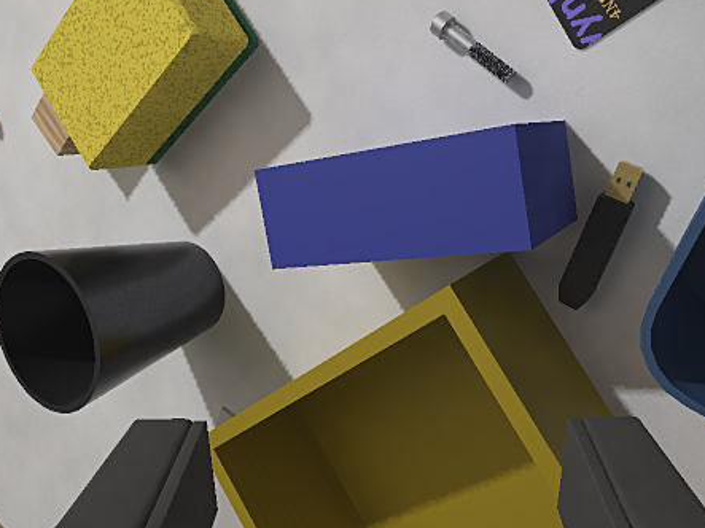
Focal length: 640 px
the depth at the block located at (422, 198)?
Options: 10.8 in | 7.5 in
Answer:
7.5 in
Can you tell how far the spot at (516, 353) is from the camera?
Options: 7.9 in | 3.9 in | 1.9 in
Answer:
7.9 in
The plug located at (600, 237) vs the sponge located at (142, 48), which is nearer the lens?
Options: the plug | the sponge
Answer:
the plug
